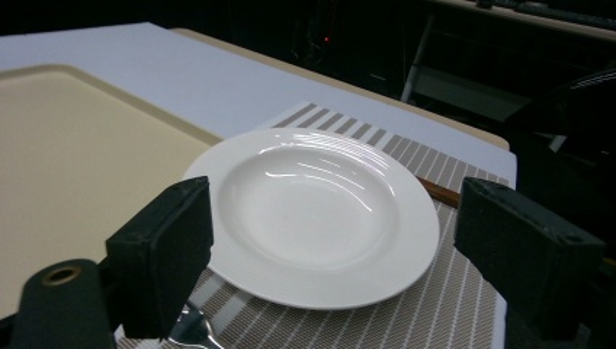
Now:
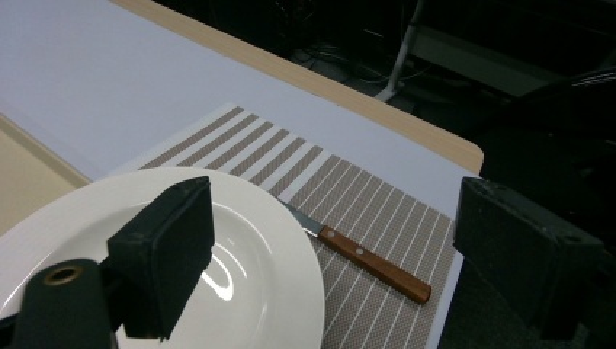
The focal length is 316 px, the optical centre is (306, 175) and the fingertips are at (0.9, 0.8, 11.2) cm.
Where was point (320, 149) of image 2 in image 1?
[384, 130]
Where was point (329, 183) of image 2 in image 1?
[399, 151]
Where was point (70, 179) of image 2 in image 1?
[207, 138]
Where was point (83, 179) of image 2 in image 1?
[219, 137]
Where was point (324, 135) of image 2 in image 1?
[384, 123]
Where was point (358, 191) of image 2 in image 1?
[422, 156]
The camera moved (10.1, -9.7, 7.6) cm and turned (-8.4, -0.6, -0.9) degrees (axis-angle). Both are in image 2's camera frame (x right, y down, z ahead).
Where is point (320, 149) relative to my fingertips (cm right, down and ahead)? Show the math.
In image 1: (384, 130)
Lens distortion: small
With the camera's turn undone = (384, 130) rotated by (8.4, 0.6, 0.9) degrees = (391, 83)
Disparity in x = 391 - 320 = 71 px
Pixels from centre = 391 - 306 = 85 px
Depth = (focal length * move right - pixels from centre * move ahead) / disparity = (316 * 10.1 - 85 * 7.6) / 71 = (3191.6 - 646) / 71 = 2545.6 / 71 = 35.9 cm
Right of the camera = (x - centre x) * depth / focal length = (320 - 306) * 35.9 / 316 = 1.6 cm
Down from the camera = (y - centre y) * depth / focal length = (149 - 175) * 35.9 / 316 = -3.0 cm
Offset = (right, down, depth) - fingertips = (1.6, -3.0, 35.9) - (0.9, 0.8, 11.2) = (0.7, -3.8, 24.7) cm
Between the fingers? no
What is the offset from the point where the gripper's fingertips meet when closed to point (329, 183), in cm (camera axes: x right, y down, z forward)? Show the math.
In image 1: (399, 151)
Lens distortion: small
With the camera's turn undone = (399, 151) rotated by (8.4, 0.6, 0.9) degrees = (405, 105)
Disparity in y = 105 - 183 = -78 px
Pixels from centre = 105 - 175 = -70 px
Depth = (focal length * move down - pixels from centre * move ahead) / disparity = (316 * (-9.7) - (-70) * 7.6) / (-78) = (-3065.2 - (-532)) / (-78) = -2533.2 / (-78) = 32.5 cm
Right of the camera = (x - centre x) * depth / focal length = (329 - 306) * 32.5 / 316 = 2.4 cm
Down from the camera = (y - centre y) * depth / focal length = (183 - 175) * 32.5 / 316 = 0.8 cm
Offset = (right, down, depth) - fingertips = (2.4, 0.8, 32.5) - (0.9, 0.8, 11.2) = (1.5, 0.0, 21.3) cm
Between the fingers? no
